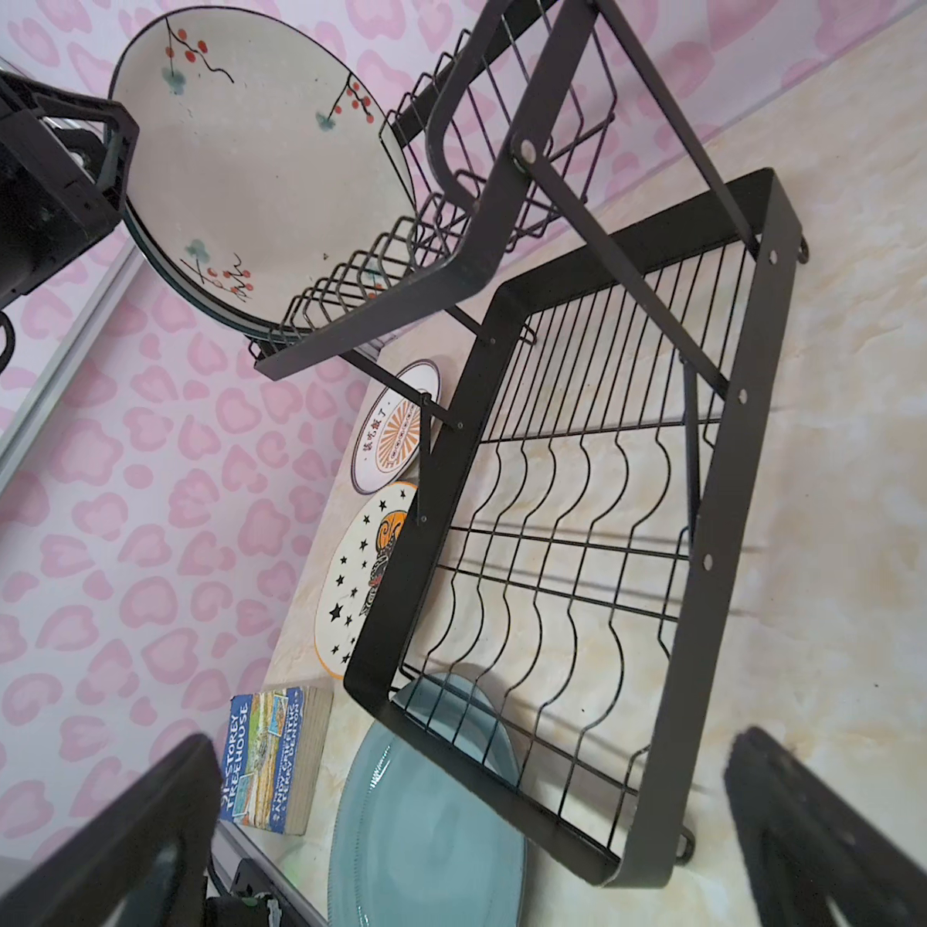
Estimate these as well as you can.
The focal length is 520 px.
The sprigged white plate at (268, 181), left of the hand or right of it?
Left, no doubt.

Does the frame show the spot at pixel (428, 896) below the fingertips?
Yes.

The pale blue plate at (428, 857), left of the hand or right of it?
Left, no doubt.

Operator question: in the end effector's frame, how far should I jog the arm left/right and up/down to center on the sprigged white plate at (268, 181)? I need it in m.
In gripper coordinates, pointing the fingers straight at the sprigged white plate at (268, 181) calls for a shift of 0.132 meters left and 0.091 meters up.

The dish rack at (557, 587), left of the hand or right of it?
Right, no doubt.

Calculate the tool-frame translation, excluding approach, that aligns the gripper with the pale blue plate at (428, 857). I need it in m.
Aligning the claw with the pale blue plate at (428, 857) in the end effector's frame takes 0.027 meters left and 0.332 meters down.

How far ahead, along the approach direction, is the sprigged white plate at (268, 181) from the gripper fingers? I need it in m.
0.339 meters.

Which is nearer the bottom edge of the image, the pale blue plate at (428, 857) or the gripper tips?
The pale blue plate at (428, 857) is nearer the bottom of the image than the gripper tips.

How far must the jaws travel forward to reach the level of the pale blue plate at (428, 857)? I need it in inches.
The pale blue plate at (428, 857) is 6.4 inches ahead.

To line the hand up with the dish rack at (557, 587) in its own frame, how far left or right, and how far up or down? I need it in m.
The in-plane displacement from the gripper axis to the dish rack at (557, 587) amounts to 0.075 meters right and 0.178 meters down.

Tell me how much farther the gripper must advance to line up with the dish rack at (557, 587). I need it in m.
About 0.264 meters, forward only.

